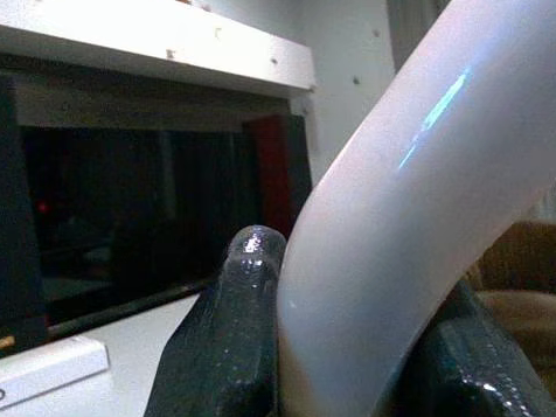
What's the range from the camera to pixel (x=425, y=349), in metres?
0.061 m
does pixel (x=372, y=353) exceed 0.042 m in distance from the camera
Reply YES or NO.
YES
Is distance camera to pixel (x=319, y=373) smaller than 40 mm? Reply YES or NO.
NO
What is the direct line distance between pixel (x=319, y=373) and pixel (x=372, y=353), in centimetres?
0.7 cm
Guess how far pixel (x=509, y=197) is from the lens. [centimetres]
6.0 cm
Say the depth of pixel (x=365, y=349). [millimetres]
61 mm
